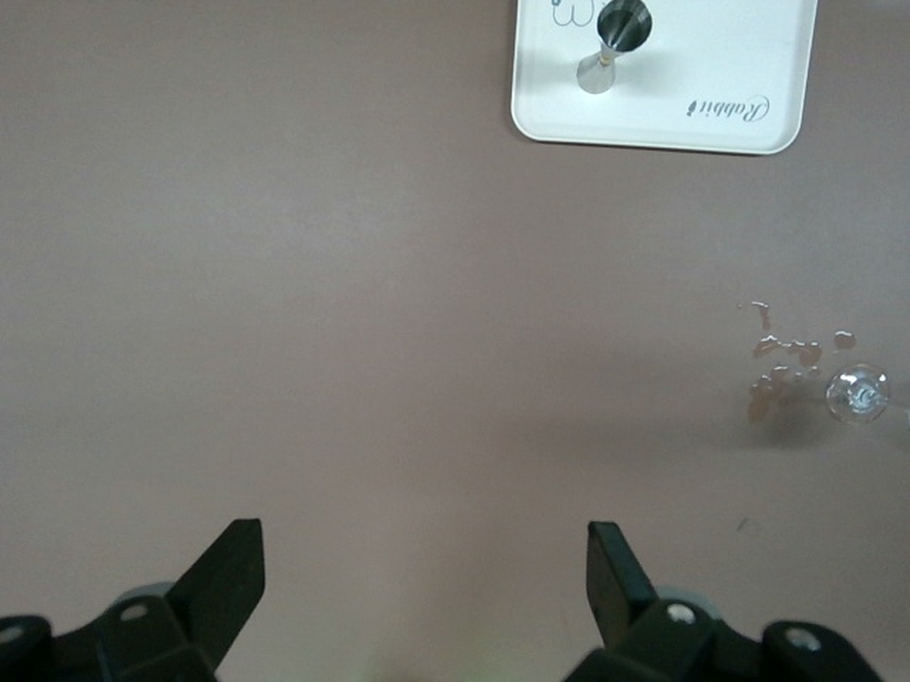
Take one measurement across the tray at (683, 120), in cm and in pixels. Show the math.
True size ≈ 31.2 cm
Edge pixels: (512, 77), (806, 77)
Size in pixels = 806 - 512 = 294 px
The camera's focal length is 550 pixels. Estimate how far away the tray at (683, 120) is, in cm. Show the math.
Depth = focal length × true size / size in pixels = 550 × 31.2 / 294 = 58.4 cm
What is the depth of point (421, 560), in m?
0.657
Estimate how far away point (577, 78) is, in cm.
58.4
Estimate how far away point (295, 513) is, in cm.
65.2
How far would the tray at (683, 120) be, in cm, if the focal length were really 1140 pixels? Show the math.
Depth = focal length × true size / size in pixels = 1140 × 31.2 / 294 = 121.0 cm
